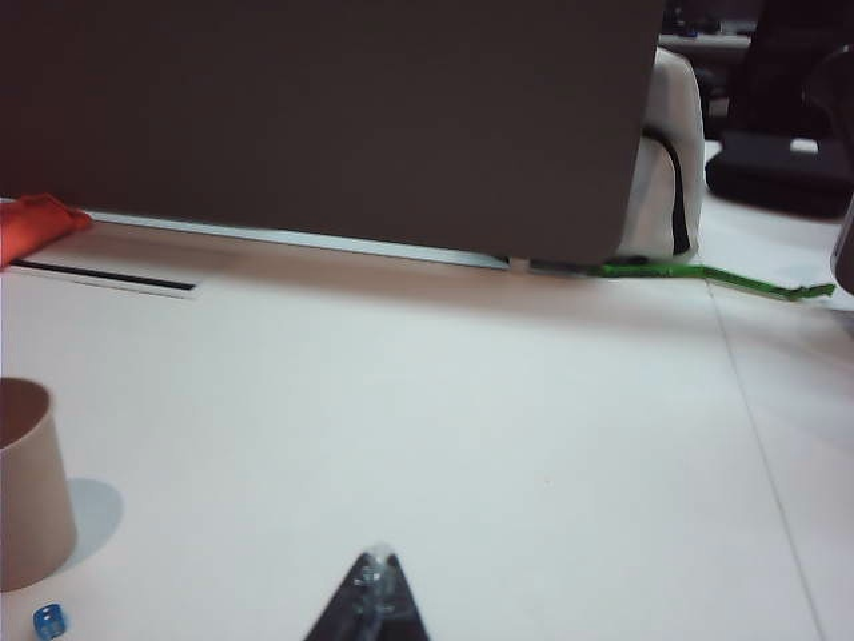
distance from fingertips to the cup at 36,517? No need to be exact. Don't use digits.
twenty-nine centimetres
